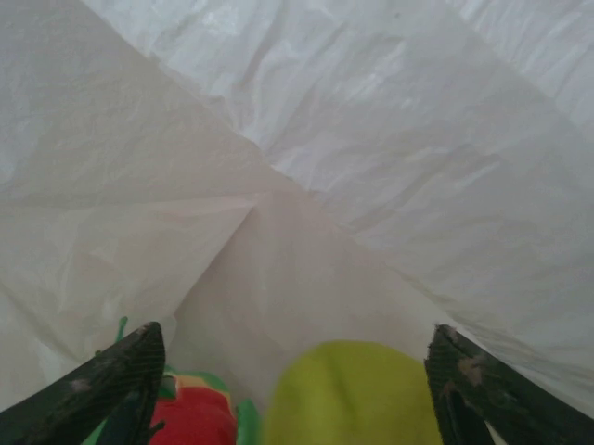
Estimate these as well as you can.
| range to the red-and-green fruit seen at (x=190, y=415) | 15.7 cm |
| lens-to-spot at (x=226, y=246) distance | 29.5 cm |
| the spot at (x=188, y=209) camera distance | 32.8 cm |
